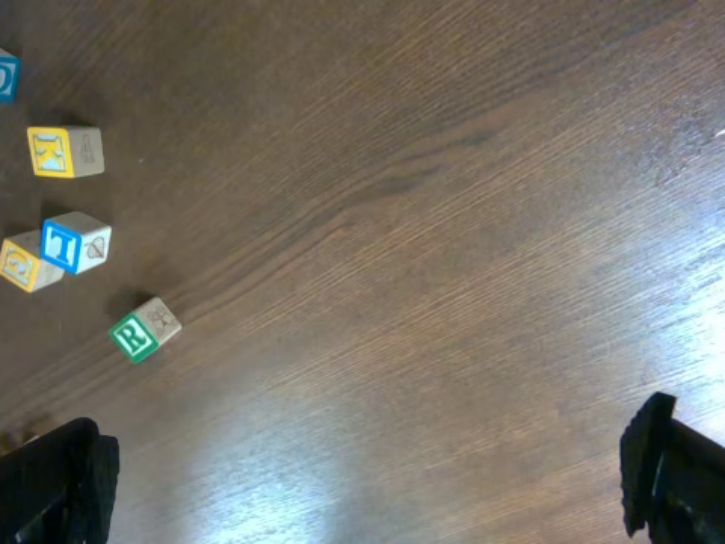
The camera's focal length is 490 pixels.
- quick q: pixel (283,290) under 9 inches from the cam?
- nope
- What's the distance from my viewpoint to pixel (277,247), in inches? Tell me briefly.
- Roughly 12.8 inches.
- Is pixel (538,234) more distant from the camera than 6.7 inches?
- yep
- Tell me the distance from the viewpoint to pixel (240,423). Give it in inches. Tell me briefly.
- 14.9 inches from the camera.
- Under 24 inches from the camera, pixel (209,219)?
- yep
- What distance is pixel (203,259) from the camera at, in inches? Tell me briefly.
- The depth is 13.3 inches.
